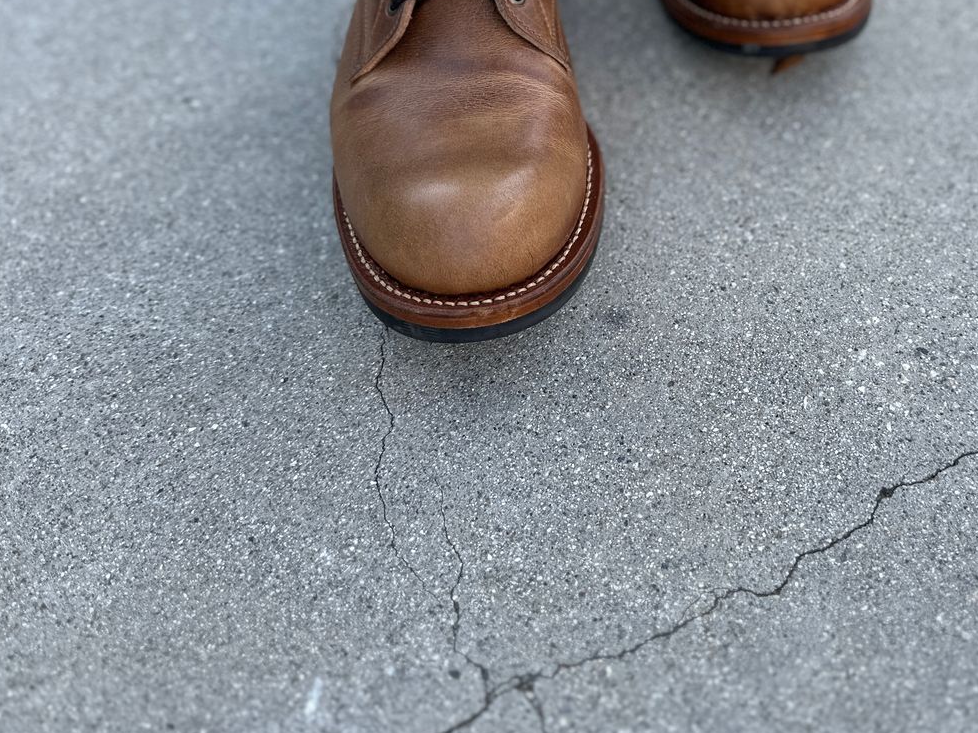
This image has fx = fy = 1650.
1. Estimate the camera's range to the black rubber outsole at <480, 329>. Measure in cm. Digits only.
69.8
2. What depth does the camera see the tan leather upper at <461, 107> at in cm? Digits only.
72.1
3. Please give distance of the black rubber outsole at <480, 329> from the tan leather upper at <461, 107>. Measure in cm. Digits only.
9.8
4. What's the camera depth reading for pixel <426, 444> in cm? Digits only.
70.3
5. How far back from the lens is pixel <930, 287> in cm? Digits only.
75.2
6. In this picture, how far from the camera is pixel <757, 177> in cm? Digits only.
80.7
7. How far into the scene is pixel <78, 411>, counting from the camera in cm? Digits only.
71.8
